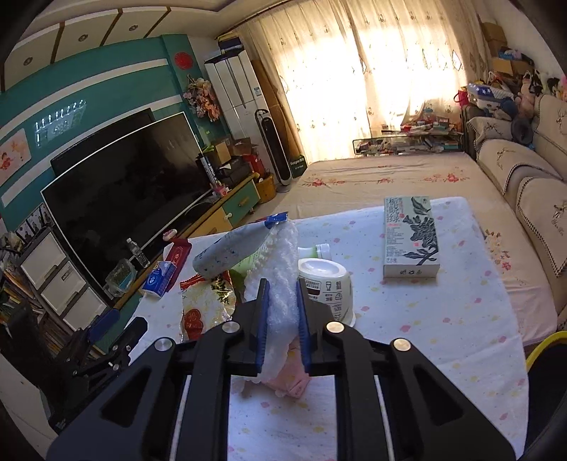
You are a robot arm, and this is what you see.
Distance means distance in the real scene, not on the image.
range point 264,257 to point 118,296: 1.41 m.
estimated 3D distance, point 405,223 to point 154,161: 1.83 m.
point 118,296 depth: 1.05 m.
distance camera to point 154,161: 1.51 m.
